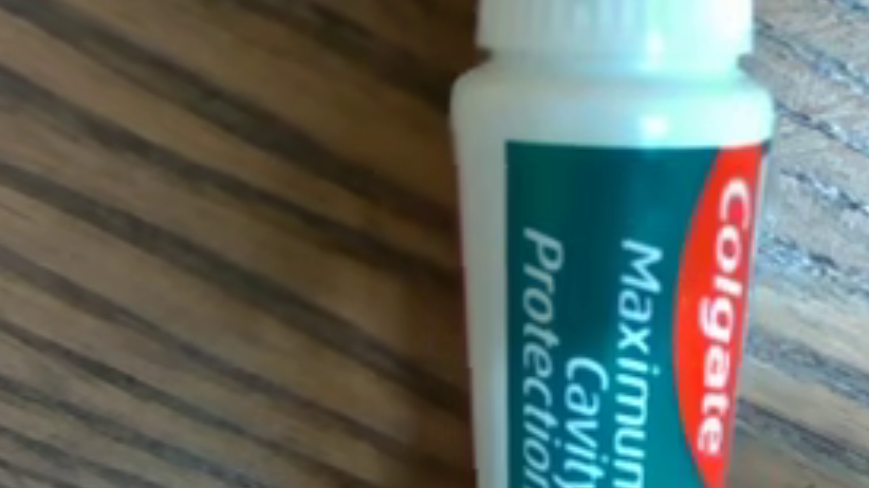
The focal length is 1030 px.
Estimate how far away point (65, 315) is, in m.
0.088
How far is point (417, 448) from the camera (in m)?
0.091
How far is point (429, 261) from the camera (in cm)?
8.7
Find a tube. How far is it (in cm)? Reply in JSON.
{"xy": [610, 109], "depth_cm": 6.2}
